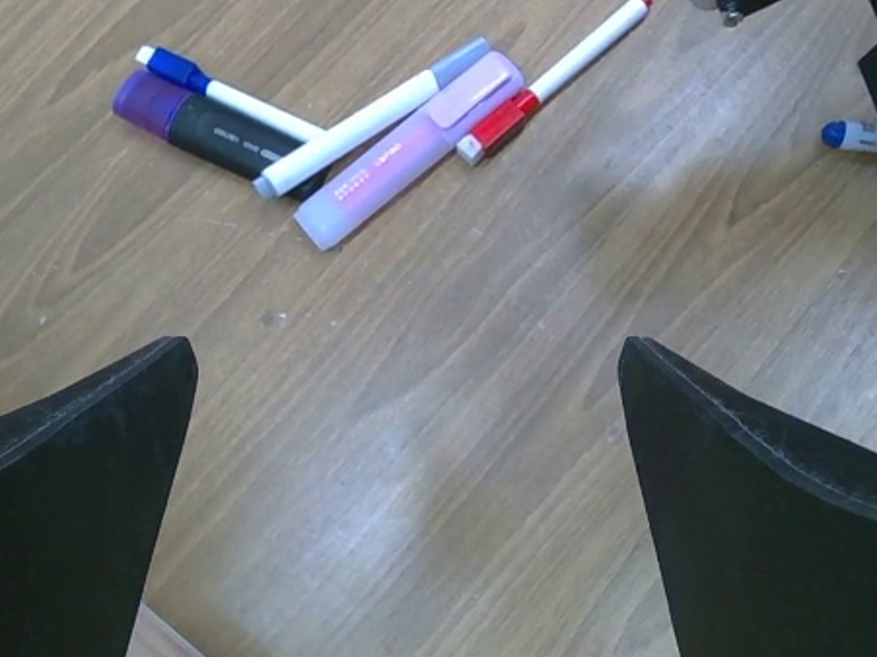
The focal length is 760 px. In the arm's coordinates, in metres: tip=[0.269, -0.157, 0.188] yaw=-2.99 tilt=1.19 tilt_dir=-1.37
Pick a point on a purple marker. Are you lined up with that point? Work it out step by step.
Purple marker: at (420, 142)
Spot straight below the gripper: (474, 433)
Offset right in the picture ≈ -0.019 m
Offset up in the picture ≈ 0.121 m
Picture right, in the arm's axes = (cos(yaw), sin(yaw)) = (cos(-2.99), sin(-2.99)) = (-0.989, -0.151)
Picture up, in the arm's axes = (-sin(yaw), cos(yaw)) = (0.151, -0.989)
Move = offset right × picture right + offset up × picture up = -0.019 × (-0.989, -0.151) + 0.121 × (0.151, -0.989) = (0.037, -0.117) m
Target = tip + move = (0.269, -0.157) + (0.037, -0.117) = (0.306, -0.274) m
Length of the move = √(0.037² + (-0.117)²) = 0.123 m
Lined up (within 0.02 m)? 0.123 ≥ 0.02, so no
